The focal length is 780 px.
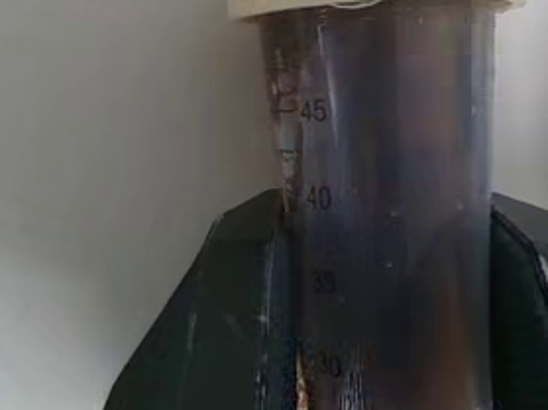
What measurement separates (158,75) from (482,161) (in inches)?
1.64

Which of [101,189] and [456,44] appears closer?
[456,44]

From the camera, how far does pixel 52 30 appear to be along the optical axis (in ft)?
0.313

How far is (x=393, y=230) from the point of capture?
0.081m

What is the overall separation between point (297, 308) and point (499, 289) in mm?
22

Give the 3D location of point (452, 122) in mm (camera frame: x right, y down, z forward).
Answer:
(19, -9, 81)

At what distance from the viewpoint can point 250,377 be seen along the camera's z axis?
0.215 ft

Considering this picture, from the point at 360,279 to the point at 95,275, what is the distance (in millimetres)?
38

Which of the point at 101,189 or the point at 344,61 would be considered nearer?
the point at 344,61

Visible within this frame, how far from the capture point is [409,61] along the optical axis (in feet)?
0.257

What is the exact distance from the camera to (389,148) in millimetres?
80

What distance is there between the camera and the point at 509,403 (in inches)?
3.26

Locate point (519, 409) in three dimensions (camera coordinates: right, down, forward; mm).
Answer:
(25, 21, 79)

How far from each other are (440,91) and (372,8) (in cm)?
1.1

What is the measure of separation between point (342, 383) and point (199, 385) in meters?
0.025

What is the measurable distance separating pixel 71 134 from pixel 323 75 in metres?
0.035

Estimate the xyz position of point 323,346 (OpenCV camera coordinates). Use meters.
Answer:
(0.006, 0.015, 0.086)

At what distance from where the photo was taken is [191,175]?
102 mm

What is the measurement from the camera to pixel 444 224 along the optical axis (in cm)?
8.1

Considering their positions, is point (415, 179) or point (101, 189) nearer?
point (415, 179)

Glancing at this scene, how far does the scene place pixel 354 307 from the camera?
8.3 cm
